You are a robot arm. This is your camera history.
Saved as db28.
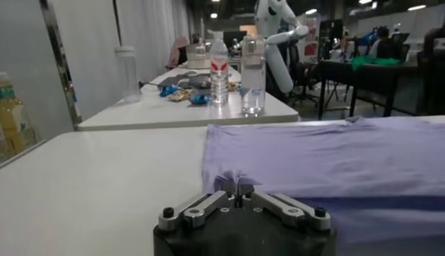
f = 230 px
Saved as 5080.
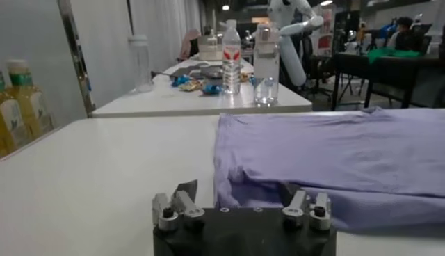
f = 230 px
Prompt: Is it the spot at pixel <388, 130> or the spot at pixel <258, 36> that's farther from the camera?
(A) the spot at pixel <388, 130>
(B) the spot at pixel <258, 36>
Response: B

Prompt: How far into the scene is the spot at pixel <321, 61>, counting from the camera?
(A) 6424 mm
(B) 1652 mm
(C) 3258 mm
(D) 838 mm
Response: C

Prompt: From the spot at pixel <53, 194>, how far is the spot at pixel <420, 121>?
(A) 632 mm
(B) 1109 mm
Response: A

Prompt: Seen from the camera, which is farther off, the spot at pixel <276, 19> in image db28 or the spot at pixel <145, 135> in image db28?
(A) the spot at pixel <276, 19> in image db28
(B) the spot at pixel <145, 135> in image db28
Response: A

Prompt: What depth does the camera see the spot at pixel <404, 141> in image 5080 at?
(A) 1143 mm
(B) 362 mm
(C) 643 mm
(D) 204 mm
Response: B

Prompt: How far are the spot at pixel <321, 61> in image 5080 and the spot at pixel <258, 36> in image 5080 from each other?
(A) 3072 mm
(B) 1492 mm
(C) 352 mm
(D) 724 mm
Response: A

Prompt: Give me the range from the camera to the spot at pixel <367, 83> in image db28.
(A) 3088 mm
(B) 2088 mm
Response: B

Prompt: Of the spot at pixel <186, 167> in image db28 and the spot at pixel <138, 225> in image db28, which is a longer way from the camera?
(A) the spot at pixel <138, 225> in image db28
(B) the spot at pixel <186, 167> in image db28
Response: B

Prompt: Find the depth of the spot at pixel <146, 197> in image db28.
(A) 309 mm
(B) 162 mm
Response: A

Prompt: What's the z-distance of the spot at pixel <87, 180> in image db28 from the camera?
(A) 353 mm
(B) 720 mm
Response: A

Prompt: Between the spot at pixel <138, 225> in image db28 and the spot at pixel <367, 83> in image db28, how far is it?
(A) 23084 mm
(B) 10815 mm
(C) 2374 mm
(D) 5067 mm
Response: C

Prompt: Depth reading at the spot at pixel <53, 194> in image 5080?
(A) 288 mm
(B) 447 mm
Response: A

